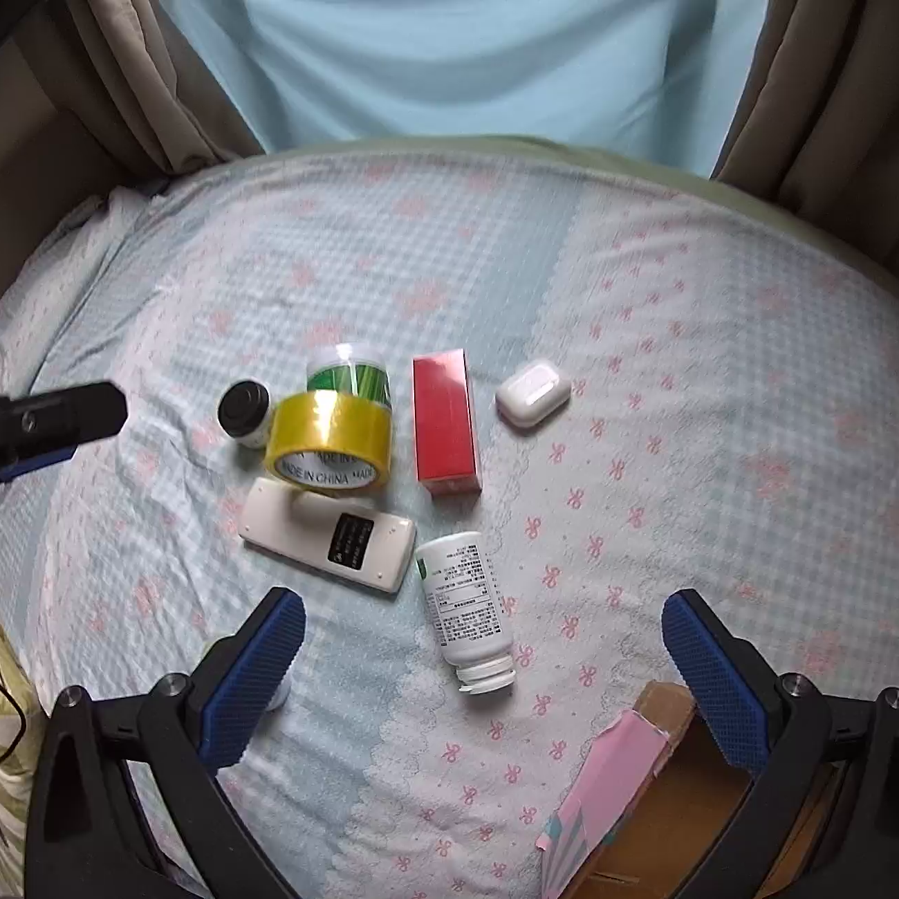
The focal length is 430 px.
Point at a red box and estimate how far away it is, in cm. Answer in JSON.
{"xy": [447, 453], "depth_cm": 30.1}
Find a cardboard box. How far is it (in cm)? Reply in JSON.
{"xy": [685, 781], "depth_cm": 22.7}
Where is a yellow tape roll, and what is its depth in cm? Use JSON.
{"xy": [328, 441], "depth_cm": 26.7}
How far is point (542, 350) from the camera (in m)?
0.361
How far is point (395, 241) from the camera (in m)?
0.428
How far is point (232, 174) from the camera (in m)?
0.563
